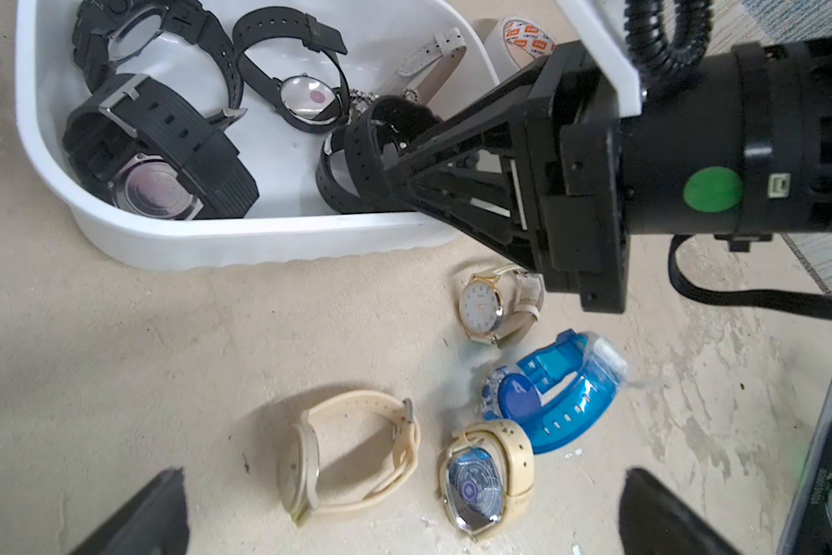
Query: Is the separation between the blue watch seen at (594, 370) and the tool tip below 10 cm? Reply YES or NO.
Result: NO
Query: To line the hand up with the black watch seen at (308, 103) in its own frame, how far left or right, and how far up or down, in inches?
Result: Left by 2.4 in, then up by 0.9 in
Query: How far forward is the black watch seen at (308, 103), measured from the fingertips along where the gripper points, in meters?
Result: 0.228 m
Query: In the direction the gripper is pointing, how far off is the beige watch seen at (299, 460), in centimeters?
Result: 5.9 cm
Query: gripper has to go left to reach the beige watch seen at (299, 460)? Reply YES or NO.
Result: YES
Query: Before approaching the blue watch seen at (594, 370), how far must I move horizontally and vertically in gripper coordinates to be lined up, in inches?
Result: Right by 3.4 in, then down by 2.5 in
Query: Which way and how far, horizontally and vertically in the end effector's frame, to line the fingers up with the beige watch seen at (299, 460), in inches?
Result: Left by 1.6 in, then down by 2.7 in
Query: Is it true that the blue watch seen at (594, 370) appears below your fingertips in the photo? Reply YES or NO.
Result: NO
